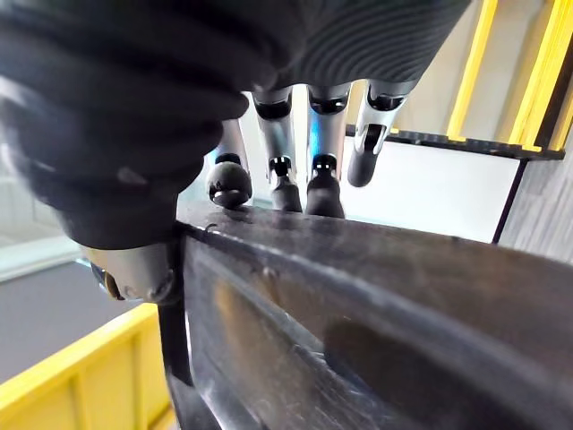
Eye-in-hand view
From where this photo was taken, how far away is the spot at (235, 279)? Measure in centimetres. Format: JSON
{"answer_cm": 7}
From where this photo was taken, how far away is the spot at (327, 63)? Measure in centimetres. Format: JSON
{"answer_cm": 7}
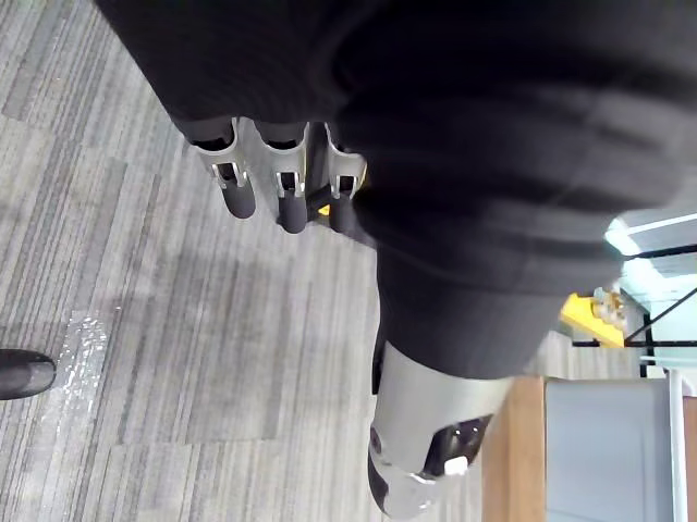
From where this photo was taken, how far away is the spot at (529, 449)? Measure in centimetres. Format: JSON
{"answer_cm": 112}
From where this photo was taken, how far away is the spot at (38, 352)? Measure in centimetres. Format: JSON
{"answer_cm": 47}
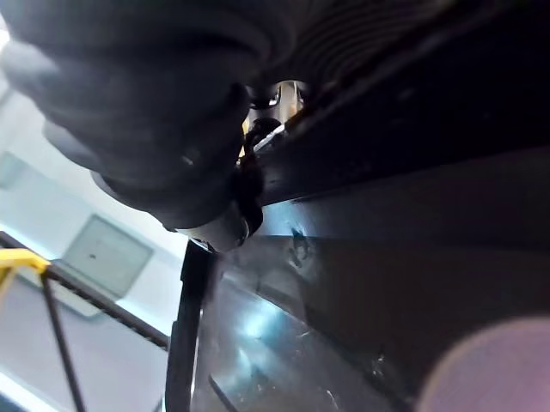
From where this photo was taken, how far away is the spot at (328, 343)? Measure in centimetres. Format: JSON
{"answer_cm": 9}
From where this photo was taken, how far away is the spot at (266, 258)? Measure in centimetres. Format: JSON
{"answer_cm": 12}
